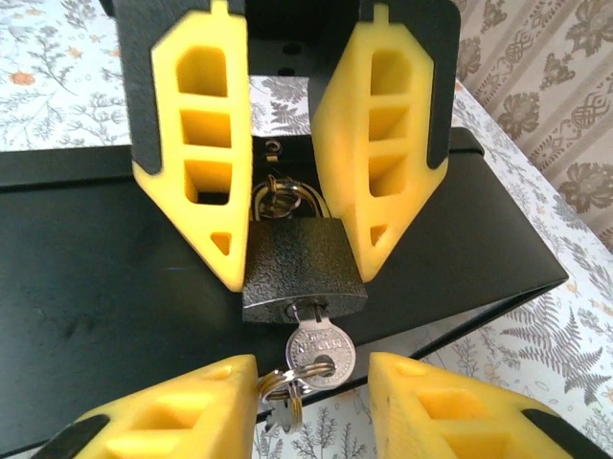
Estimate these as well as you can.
Operator: Need the farther of the black box seen at (96, 287) and the spot at pixel (541, 120) from the camera. Answer in JSON.
Robot: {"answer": "spot at pixel (541, 120)"}
Operator: Depth to the spot at pixel (271, 61), please. In centimeters, please. No need to be exact. Answer in JSON.
Robot: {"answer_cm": 13}
Operator: Depth comparison between the spot at pixel (298, 170) and the spot at pixel (167, 416): which is farther? Answer in JSON.
Robot: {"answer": "spot at pixel (298, 170)"}
Operator: what is distance of the spot at pixel (293, 315) to the camera
In centimeters, please. No need to be exact. Answer in JSON.
Robot: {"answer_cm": 10}
